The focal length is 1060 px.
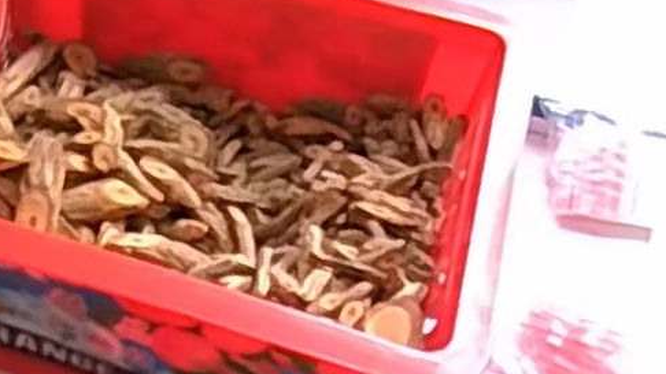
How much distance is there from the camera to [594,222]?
659 millimetres

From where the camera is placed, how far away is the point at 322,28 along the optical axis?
581 mm

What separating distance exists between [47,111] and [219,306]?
16.2cm

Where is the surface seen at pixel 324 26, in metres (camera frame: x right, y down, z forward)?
(-0.005, -0.087, 0.579)

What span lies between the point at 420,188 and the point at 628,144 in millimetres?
166

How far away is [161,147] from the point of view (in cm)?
55.7

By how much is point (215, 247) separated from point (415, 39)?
0.154 metres

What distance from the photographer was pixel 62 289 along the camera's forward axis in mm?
485

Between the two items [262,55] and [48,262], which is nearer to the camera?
[48,262]

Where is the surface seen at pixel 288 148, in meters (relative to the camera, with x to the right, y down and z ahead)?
(-0.025, -0.022, 0.601)

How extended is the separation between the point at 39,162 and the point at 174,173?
7.3 centimetres

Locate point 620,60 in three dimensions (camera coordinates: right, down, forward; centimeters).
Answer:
(19.3, -8.6, 75.7)

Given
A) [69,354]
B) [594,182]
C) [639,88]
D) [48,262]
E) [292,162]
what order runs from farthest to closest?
[639,88], [594,182], [292,162], [69,354], [48,262]

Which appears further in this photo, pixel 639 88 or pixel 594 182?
pixel 639 88

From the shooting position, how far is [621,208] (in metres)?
0.658

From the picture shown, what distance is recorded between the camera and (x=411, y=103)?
597 mm

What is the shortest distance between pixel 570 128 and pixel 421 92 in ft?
0.396

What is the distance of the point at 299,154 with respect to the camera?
59.5 centimetres

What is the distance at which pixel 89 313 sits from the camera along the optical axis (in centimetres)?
49.0

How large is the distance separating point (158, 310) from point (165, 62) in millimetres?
183

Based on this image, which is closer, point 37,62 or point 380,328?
point 380,328

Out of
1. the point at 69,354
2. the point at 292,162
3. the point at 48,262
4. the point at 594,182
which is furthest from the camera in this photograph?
the point at 594,182

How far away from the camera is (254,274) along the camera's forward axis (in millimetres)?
533
